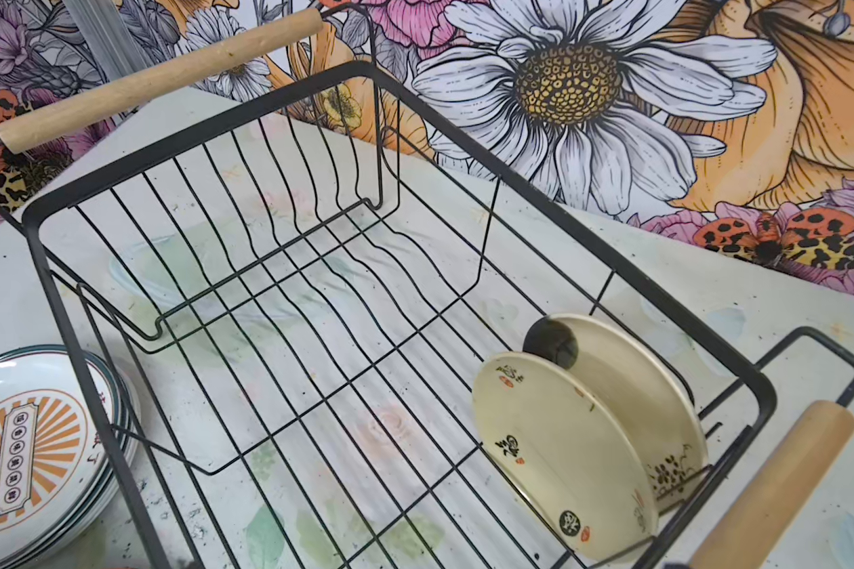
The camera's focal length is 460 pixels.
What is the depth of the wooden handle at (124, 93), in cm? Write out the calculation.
Actual size ≈ 24.6 cm
Edge pixels: (1, 140), (321, 20)
Size in pixels = √((321 − 1)² + (140 − 20)²) = 342 px
Depth = focal length × actual size / size in pixels = 460 × 24.6 / 342 = 33.1 cm
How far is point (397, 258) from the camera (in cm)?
48.8
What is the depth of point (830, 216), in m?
0.444
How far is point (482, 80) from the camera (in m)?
0.486
